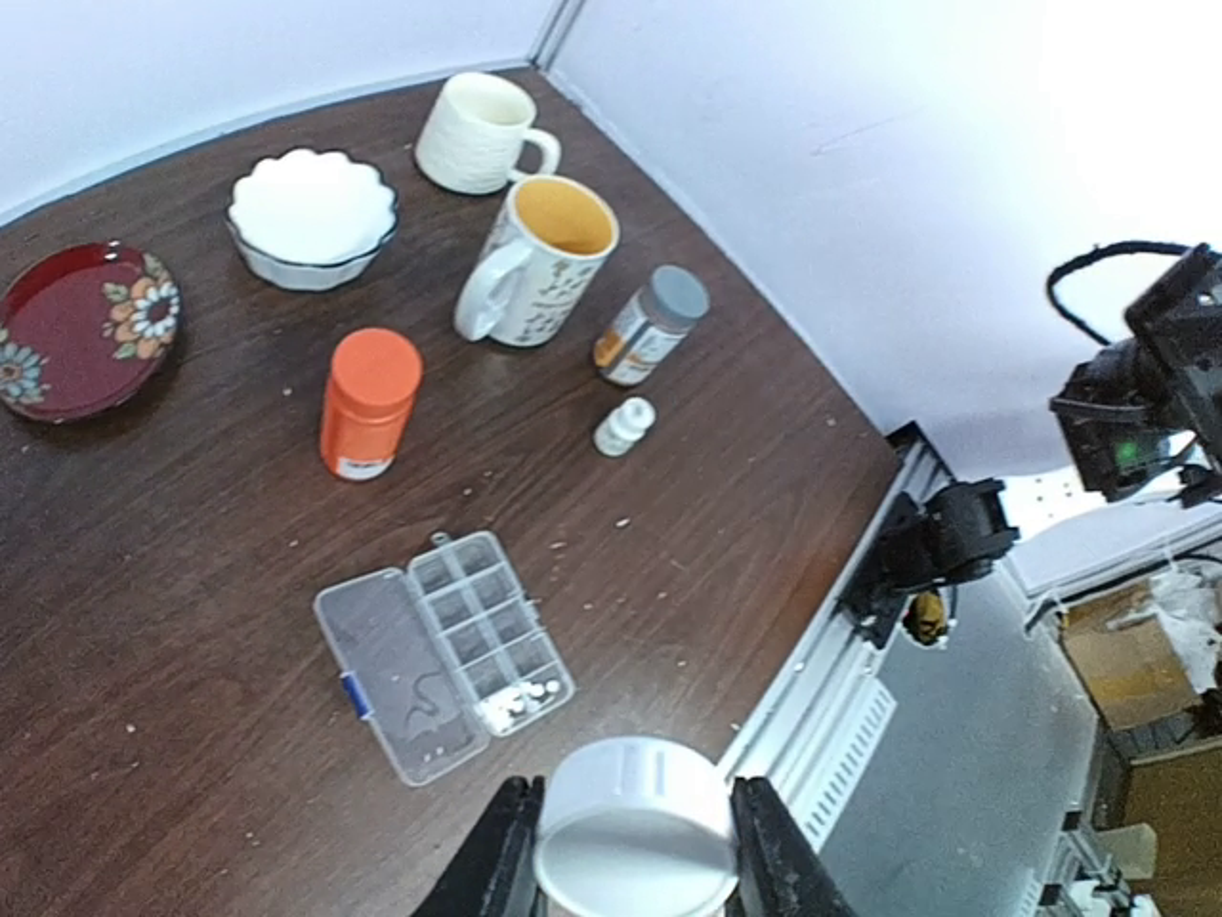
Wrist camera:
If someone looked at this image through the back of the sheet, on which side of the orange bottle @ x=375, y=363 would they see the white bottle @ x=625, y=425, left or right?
left
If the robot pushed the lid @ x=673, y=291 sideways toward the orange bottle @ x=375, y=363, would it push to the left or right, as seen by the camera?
left
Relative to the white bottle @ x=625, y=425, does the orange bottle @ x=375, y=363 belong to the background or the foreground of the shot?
the foreground
